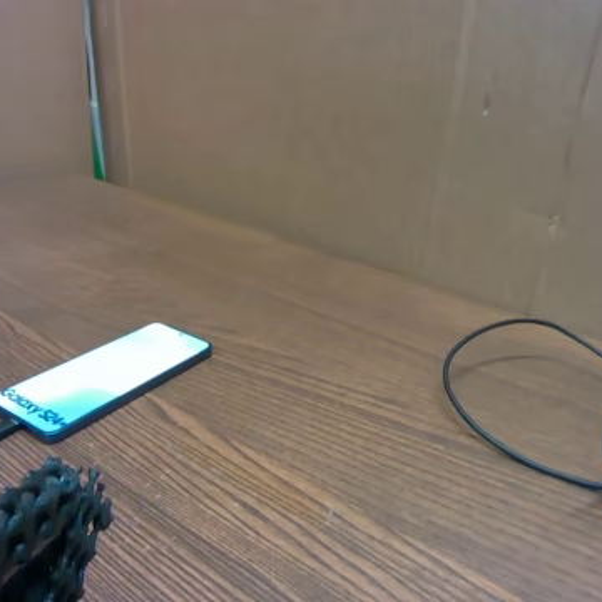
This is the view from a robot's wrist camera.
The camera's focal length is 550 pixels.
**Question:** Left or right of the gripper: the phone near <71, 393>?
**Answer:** Left.

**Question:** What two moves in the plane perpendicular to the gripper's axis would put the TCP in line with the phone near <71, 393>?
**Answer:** 0.225 metres left and 0.161 metres down.

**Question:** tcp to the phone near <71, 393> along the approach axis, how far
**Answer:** 0.264 metres.

